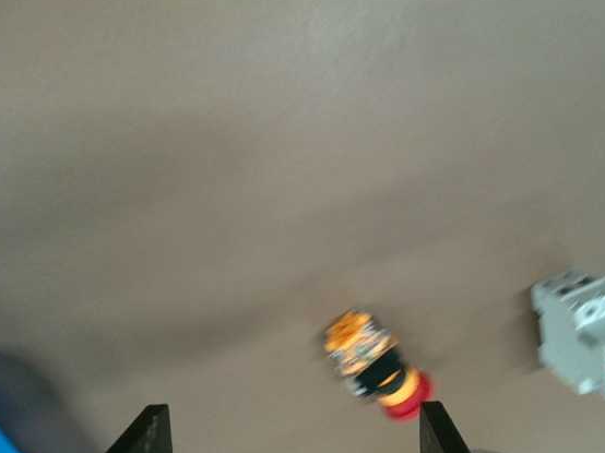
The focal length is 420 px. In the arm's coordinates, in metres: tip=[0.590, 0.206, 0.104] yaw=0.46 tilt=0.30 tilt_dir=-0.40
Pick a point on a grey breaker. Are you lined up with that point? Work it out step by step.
Grey breaker: pixel (596, 333)
Spot straight below the gripper: (269, 295)
Error right in the image ~ 0.203 m
Error up in the image ~ -0.027 m
Image right, in the arm's axes = (cos(yaw), sin(yaw)) = (cos(0.46), sin(0.46)) = (0.896, 0.444)
Image up, in the arm's axes = (-sin(yaw), cos(yaw)) = (-0.444, 0.896)
Move = error right * image right + error up * image up = 0.203 * (0.896, 0.444) + (-0.027) * (-0.444, 0.896) = (0.194, 0.066) m
Goal = tip + move = (0.590, 0.206) + (0.194, 0.066) = (0.784, 0.272) m
Distance to move = sqrt(0.194**2 + 0.066**2) = 0.205 m
Lined up (within 0.02 m)? 0.205 >= 0.02, so no
